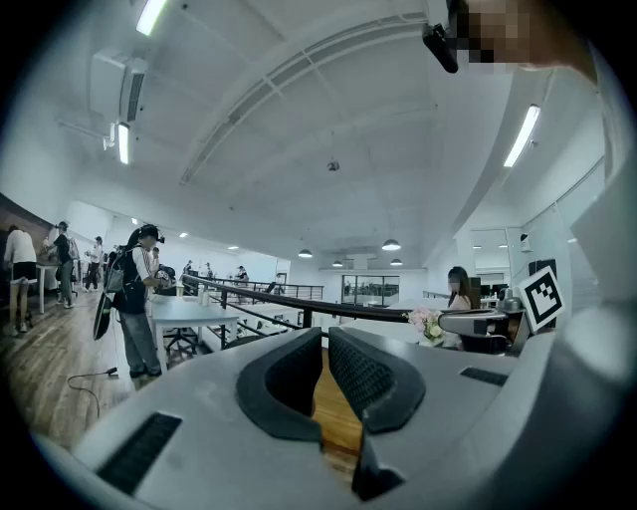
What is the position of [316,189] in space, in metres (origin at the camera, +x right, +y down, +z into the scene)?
(-0.156, -1.591, 3.609)

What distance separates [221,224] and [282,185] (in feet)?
6.71

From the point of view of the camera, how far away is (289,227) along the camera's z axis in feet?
18.06

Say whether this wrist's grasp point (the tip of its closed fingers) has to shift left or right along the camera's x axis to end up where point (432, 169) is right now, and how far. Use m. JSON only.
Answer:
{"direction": "right", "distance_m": 2.186}

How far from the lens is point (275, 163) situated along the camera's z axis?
2781 millimetres

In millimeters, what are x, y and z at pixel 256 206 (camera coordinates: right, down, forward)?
(-2024, -1427, 4300)

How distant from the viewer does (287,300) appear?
123.1 cm

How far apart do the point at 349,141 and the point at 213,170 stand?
3004 mm

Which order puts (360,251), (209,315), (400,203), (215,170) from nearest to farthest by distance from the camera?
(209,315), (215,170), (400,203), (360,251)

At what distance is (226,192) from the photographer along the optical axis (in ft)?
11.64

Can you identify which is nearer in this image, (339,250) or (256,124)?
(256,124)

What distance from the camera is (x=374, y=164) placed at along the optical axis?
266.9cm

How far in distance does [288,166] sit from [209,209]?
2.43m

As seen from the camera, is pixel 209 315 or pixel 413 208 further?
pixel 413 208

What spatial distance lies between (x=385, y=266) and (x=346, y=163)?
4676 mm

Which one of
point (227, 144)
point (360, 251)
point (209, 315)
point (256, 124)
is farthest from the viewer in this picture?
point (360, 251)

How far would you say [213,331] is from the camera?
1.88 m

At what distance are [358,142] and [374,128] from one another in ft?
1.23

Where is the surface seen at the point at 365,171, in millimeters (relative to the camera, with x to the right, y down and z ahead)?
(917, -1716, 2888)

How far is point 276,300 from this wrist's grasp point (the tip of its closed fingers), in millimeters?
1299

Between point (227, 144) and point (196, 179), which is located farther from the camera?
point (196, 179)

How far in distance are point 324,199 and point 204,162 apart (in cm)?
303.9

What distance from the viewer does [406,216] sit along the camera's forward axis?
4326 millimetres

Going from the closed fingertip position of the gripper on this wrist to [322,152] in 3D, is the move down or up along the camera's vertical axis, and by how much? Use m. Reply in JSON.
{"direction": "up", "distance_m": 1.924}

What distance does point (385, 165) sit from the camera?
265.3cm

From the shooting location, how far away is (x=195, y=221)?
3187mm

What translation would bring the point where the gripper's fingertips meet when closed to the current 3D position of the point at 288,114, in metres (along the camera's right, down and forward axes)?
(-0.519, -2.141, 1.643)
